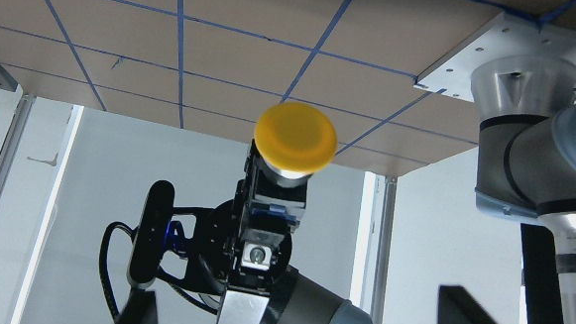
* **the yellow button distance (gripper tips):** 0.163m
